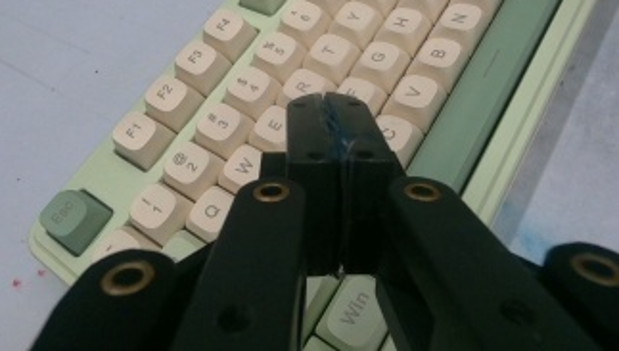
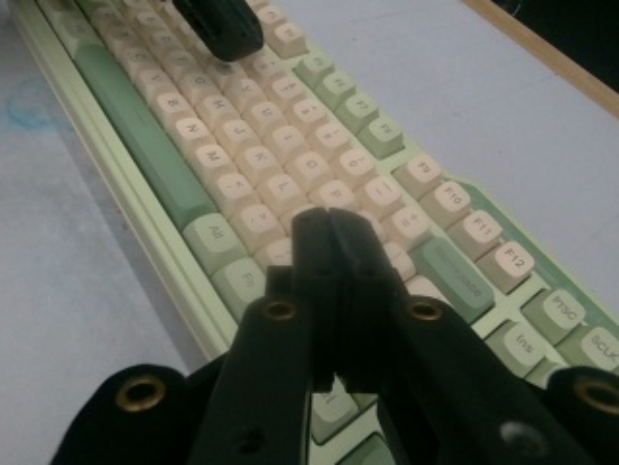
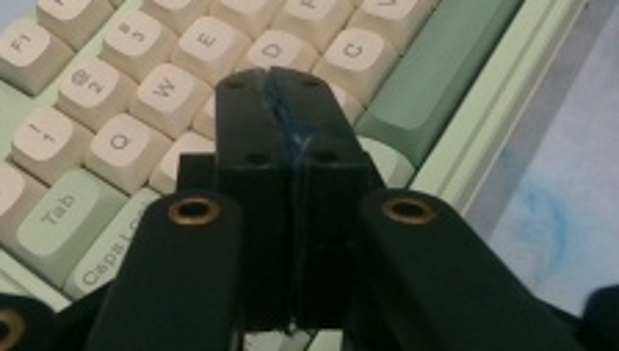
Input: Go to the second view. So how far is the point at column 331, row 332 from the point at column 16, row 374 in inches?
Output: 4.9 in
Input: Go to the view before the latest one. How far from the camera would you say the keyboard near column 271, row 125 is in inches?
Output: 8.0 in
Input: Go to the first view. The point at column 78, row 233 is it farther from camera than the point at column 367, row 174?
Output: yes
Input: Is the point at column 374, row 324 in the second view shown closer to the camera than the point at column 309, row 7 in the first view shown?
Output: yes
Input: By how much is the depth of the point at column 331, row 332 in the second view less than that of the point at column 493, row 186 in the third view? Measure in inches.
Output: 3.3 in
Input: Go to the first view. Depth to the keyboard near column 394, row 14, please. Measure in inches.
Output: 6.4 in
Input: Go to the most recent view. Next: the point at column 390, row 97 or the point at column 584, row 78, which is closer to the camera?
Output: the point at column 390, row 97
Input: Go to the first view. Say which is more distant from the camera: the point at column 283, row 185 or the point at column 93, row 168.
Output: the point at column 93, row 168
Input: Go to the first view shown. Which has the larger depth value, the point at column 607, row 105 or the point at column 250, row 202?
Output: the point at column 607, row 105
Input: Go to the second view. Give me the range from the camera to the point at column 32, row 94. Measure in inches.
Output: 8.5 in
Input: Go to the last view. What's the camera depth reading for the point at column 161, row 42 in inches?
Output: 6.4 in
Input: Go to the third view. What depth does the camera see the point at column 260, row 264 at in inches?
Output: 3.4 in
